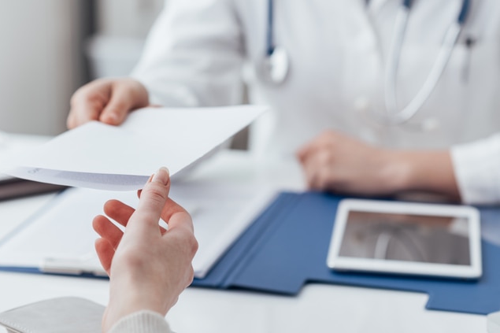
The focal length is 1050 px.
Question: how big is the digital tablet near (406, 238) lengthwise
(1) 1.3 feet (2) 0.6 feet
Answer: (2) 0.6 feet

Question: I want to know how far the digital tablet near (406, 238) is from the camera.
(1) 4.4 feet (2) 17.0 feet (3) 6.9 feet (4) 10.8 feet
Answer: (1) 4.4 feet

